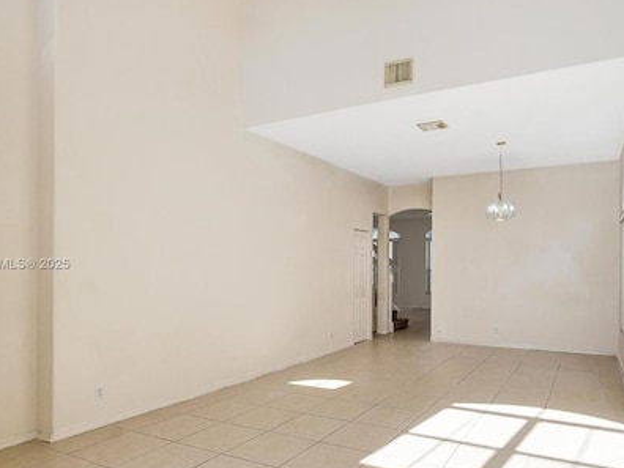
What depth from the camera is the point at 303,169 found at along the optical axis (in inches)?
273

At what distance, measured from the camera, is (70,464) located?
3.42 m

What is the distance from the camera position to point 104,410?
166 inches

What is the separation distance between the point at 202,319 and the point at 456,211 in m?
5.21

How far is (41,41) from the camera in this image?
4247mm

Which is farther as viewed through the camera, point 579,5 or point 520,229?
point 520,229

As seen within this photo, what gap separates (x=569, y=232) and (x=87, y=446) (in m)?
7.25

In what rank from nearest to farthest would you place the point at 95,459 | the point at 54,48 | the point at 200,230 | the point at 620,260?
1. the point at 95,459
2. the point at 54,48
3. the point at 200,230
4. the point at 620,260

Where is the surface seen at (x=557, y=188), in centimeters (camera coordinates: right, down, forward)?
(430, -80, 703)

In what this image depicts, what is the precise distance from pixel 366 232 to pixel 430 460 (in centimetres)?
574

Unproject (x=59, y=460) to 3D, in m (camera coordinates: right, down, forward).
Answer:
(-1.92, 1.77, 3.50)

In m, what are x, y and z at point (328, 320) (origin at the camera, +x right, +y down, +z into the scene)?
(0.32, 1.50, 7.29)

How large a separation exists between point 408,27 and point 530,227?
14.5 feet

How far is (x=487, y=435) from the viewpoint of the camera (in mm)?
3511

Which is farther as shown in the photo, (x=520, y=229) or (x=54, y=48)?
(x=520, y=229)

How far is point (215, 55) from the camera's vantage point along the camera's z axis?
5550 mm

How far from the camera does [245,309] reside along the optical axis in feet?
18.9

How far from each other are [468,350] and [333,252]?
2986mm

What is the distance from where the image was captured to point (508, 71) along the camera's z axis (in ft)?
12.9

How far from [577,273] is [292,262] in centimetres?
482

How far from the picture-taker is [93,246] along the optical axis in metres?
4.26

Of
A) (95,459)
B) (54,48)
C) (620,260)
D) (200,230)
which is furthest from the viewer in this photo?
(620,260)

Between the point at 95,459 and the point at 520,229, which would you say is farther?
the point at 520,229
